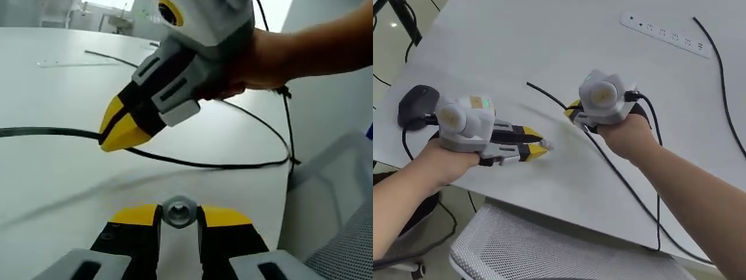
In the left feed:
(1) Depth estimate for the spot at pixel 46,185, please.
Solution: 0.169 m
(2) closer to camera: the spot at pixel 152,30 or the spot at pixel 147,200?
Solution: the spot at pixel 147,200
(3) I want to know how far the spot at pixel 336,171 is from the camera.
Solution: 0.309 m
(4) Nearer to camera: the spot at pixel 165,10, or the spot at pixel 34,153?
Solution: the spot at pixel 165,10
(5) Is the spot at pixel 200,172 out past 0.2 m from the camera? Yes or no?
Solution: yes
